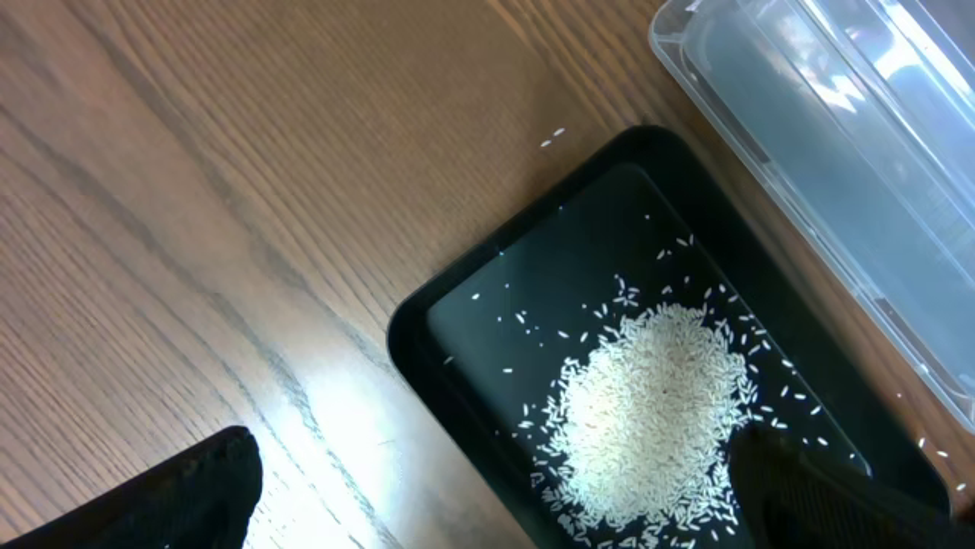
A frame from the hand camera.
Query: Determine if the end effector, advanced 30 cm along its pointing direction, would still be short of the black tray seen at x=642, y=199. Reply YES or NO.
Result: NO
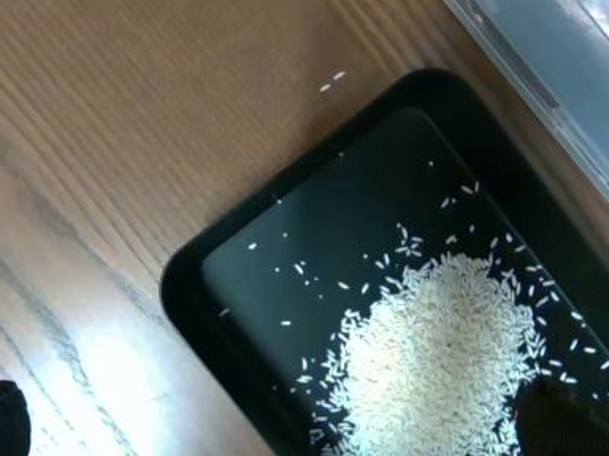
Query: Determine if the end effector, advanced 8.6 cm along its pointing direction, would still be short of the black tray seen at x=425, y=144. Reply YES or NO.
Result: YES
